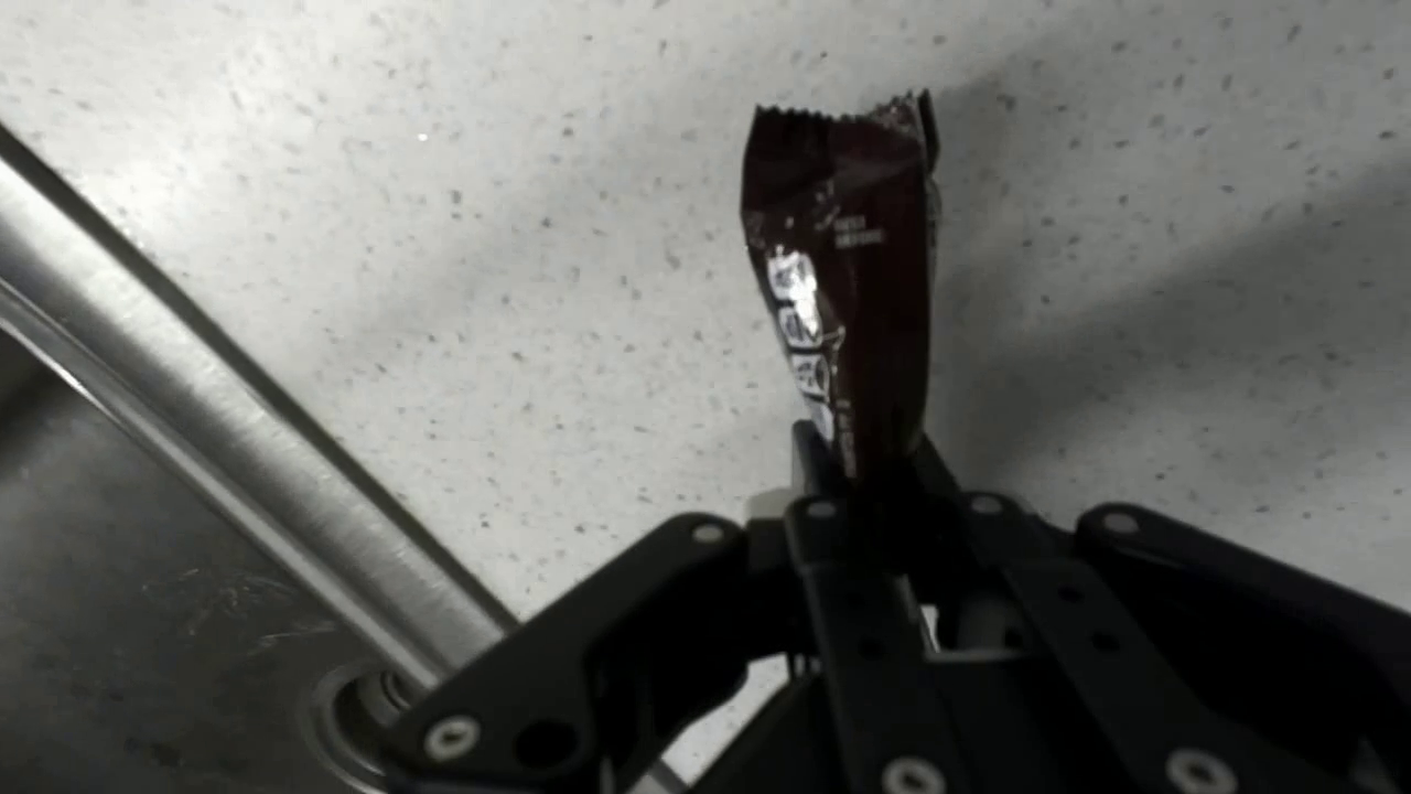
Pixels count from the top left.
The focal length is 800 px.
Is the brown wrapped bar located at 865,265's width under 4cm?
Yes

